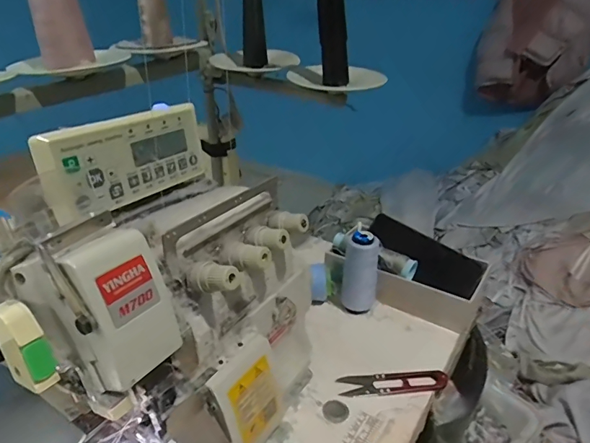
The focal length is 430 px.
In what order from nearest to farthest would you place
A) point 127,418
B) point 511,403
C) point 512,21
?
point 127,418 → point 511,403 → point 512,21

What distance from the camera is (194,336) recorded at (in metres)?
0.309

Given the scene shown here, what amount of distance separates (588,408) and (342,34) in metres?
1.134

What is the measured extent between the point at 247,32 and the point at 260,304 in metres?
0.384

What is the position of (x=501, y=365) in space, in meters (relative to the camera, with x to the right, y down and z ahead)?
(0.481, 0.335, 0.996)

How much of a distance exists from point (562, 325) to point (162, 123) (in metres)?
1.346

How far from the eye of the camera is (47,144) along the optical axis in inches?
11.74

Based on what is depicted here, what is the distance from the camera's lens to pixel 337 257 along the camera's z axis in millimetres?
614

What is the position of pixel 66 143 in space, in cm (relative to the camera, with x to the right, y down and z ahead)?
(-16.4, -5.6, 30.7)

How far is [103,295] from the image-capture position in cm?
23.7

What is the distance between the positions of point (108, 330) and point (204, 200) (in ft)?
0.587

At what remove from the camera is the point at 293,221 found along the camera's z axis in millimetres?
368

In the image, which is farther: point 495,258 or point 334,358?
point 495,258

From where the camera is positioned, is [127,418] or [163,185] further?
[163,185]

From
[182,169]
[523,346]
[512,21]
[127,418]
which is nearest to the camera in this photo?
[127,418]

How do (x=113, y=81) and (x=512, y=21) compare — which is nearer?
(x=113, y=81)

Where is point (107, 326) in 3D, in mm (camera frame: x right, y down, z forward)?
(-104, 58, 238)

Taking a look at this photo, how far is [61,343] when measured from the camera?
0.842 ft

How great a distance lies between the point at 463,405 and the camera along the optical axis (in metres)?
0.541

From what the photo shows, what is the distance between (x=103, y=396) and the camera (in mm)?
260

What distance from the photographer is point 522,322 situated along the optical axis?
4.624 ft

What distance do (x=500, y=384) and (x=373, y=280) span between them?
636mm

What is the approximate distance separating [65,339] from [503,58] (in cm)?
190.7
